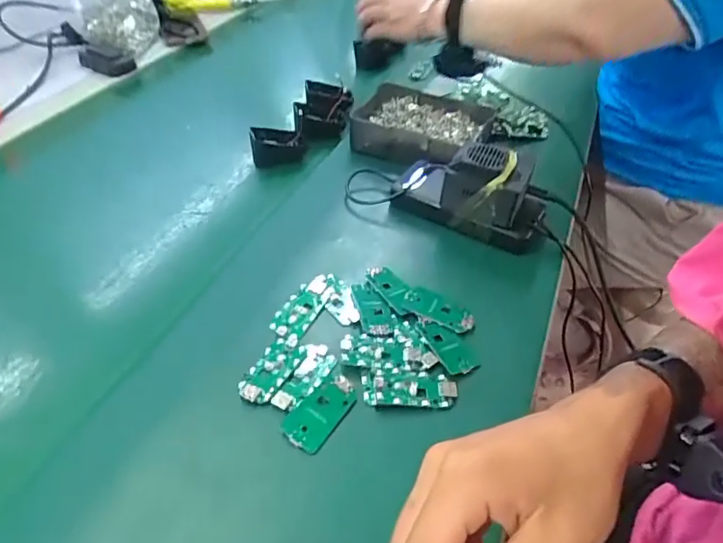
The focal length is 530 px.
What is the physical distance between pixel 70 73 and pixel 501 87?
71.5 cm

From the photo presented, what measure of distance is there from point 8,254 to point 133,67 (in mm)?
375

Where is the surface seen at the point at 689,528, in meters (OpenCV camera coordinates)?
(0.265, 0.207, 0.430)

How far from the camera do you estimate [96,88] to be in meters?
0.875

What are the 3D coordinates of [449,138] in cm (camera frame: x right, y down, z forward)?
(10.9, -16.4, 65.7)

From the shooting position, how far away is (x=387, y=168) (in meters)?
0.629

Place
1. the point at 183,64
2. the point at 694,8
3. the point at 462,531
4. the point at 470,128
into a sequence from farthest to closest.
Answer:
the point at 183,64 > the point at 470,128 > the point at 694,8 > the point at 462,531

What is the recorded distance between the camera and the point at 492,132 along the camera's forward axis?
70.7 centimetres

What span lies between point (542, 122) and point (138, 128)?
79.9 cm

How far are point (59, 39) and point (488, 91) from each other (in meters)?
0.753

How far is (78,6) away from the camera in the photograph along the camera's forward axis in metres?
0.918

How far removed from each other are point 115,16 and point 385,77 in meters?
0.482

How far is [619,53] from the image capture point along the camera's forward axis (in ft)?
1.899

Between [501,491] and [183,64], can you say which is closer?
[501,491]

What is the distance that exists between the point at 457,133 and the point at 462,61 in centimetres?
11.0

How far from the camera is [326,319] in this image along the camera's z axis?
46.2 centimetres

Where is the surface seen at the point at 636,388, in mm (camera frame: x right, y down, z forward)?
(148, 63, 286)

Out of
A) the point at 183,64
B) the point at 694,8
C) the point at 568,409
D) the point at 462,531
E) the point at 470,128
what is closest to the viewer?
the point at 462,531

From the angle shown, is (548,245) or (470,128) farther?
(470,128)

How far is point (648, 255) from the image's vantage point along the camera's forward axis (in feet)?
2.689

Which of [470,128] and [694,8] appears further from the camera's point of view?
[470,128]

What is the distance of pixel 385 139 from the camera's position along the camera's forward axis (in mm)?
640

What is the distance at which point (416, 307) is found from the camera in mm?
475
